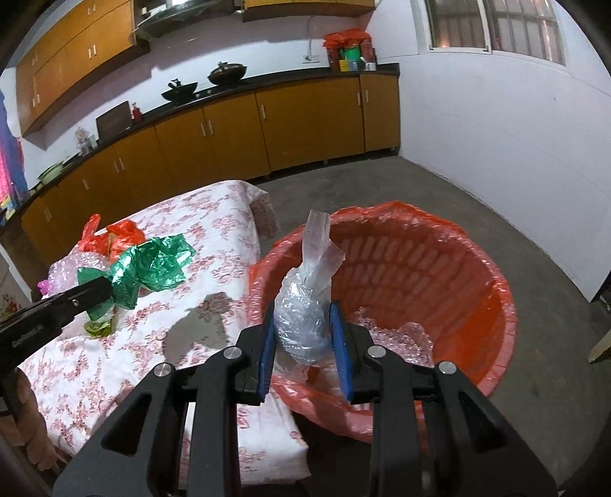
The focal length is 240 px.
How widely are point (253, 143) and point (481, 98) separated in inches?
61.46

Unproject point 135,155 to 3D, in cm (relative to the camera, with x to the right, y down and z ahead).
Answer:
(-123.9, -68.4, 129.0)

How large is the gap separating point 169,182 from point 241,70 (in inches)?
40.15

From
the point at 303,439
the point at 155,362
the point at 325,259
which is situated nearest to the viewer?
the point at 325,259

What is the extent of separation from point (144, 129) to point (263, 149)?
0.92 meters

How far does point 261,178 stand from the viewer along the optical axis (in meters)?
1.78

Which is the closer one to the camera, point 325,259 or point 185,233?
point 325,259

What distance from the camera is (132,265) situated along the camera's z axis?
0.16 m

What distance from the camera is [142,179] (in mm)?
1411

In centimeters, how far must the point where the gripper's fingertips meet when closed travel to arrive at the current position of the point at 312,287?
3.1

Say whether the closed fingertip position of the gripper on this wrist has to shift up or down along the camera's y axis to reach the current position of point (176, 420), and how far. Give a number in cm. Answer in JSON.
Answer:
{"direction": "down", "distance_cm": 1.8}

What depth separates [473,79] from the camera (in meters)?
0.84

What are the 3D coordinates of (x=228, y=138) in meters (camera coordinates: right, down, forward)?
(-0.544, -0.773, 1.470)

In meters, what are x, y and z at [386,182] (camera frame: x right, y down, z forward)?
(0.555, -0.451, 1.505)

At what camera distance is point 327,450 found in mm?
417

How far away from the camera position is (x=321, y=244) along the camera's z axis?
111 mm

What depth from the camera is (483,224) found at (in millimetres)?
1021

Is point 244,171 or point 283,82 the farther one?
point 244,171

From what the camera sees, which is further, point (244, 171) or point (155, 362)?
point (244, 171)

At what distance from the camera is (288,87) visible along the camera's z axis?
1.36 metres

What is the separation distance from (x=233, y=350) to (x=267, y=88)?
1706mm

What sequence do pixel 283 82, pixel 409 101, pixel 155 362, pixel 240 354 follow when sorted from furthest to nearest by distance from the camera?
pixel 409 101, pixel 283 82, pixel 155 362, pixel 240 354

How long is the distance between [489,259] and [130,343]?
1.396ft

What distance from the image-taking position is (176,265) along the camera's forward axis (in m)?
0.18

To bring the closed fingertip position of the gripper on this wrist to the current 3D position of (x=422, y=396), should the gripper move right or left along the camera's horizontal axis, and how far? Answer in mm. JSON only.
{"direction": "right", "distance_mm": 38}

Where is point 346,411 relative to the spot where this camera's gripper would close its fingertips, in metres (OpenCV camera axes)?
(0.027, 0.074, 0.001)

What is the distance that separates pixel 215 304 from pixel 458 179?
169.5 centimetres
